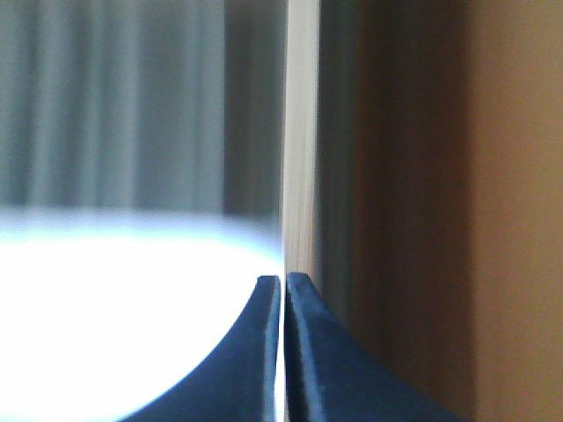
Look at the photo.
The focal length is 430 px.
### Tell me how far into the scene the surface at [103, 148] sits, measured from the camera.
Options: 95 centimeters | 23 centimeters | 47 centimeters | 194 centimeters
95 centimeters

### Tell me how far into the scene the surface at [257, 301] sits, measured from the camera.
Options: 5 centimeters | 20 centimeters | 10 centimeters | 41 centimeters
10 centimeters

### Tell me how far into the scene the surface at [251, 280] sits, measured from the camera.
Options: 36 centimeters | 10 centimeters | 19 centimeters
36 centimeters

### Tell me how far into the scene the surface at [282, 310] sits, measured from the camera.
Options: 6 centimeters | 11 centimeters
11 centimeters

